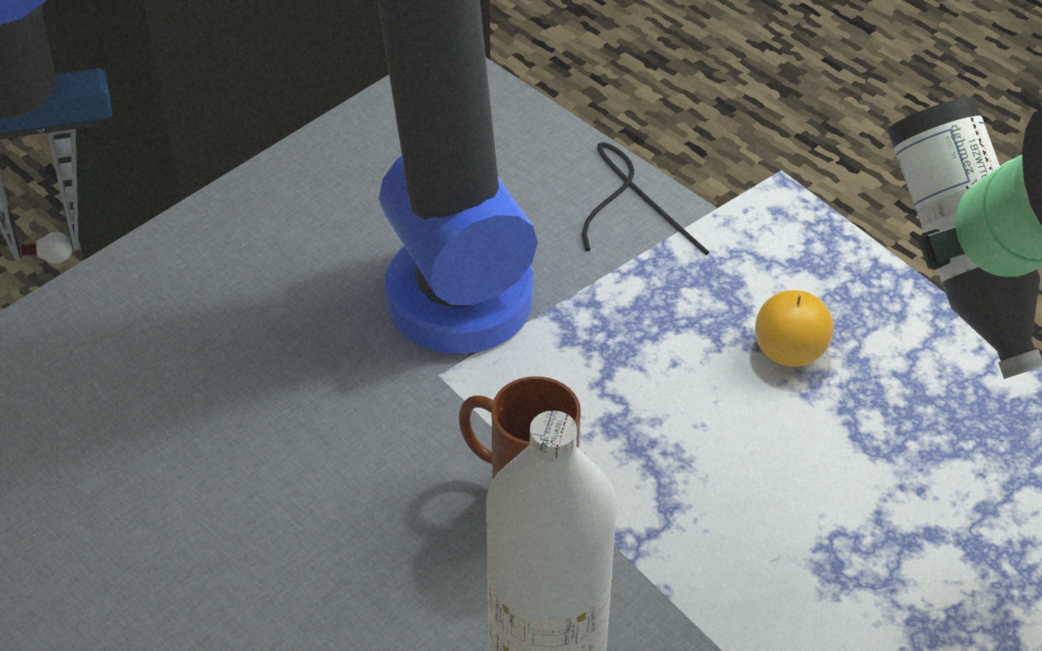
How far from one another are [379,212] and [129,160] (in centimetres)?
90.0

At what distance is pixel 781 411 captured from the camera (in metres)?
1.567

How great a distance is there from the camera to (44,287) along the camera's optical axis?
5.460 ft

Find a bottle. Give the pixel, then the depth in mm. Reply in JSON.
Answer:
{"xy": [937, 188], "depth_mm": 1294}

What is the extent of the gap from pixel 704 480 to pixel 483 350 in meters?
0.238

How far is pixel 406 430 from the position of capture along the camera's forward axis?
1551mm

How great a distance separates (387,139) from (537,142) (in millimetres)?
151

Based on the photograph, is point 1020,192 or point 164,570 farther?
point 164,570

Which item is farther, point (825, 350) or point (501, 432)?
point (825, 350)

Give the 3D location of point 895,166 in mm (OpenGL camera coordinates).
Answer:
(662, 281, -3172)

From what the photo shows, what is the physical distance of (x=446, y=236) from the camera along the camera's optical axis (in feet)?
4.945

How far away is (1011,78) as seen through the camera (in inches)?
131.31

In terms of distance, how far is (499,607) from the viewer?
4.127ft

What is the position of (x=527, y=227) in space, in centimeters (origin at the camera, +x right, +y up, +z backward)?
(0.5, 8.4, -153.8)

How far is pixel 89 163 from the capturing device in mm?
2644

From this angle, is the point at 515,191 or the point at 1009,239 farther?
the point at 515,191

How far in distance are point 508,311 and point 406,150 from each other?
19.5 centimetres

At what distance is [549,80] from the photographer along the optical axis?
10.909 feet
